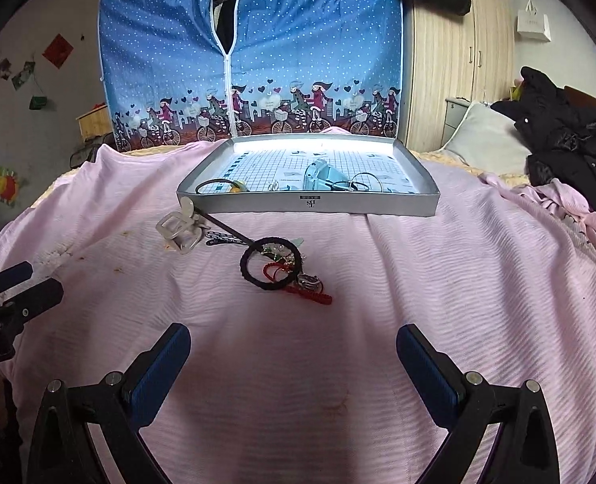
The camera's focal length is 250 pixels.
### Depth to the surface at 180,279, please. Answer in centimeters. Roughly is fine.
21 centimeters.

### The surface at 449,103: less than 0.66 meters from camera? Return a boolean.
False

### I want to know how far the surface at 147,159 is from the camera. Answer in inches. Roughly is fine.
19 inches.

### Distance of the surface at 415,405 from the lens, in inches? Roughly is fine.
4 inches.

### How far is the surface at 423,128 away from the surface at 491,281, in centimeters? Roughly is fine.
115 centimeters.

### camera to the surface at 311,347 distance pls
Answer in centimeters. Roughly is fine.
16 centimeters.

